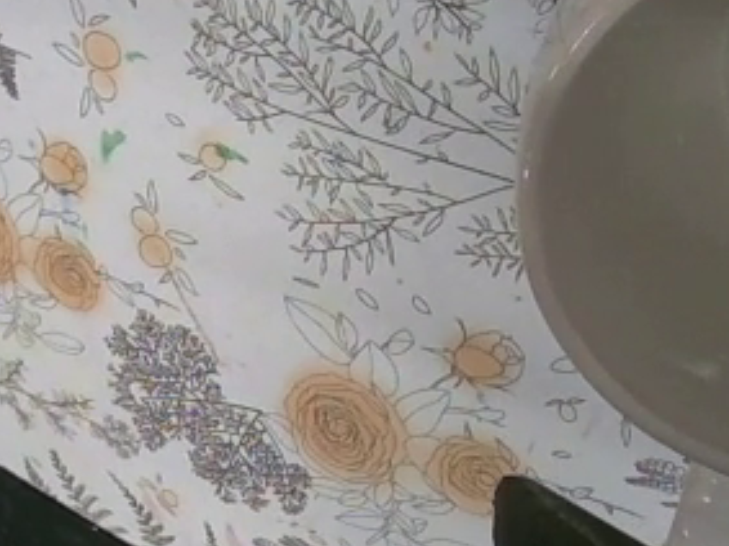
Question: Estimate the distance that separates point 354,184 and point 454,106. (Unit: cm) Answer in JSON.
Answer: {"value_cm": 3.5}

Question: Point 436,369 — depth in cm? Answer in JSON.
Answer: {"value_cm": 27.5}

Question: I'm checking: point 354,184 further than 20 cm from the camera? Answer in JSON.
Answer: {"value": true}

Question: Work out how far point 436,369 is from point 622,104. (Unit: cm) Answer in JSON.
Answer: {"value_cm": 12.2}

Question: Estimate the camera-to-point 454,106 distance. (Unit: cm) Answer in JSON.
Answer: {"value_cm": 23.9}

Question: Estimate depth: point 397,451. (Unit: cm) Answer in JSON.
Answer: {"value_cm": 29.5}

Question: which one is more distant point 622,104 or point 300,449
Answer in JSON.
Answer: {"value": "point 300,449"}

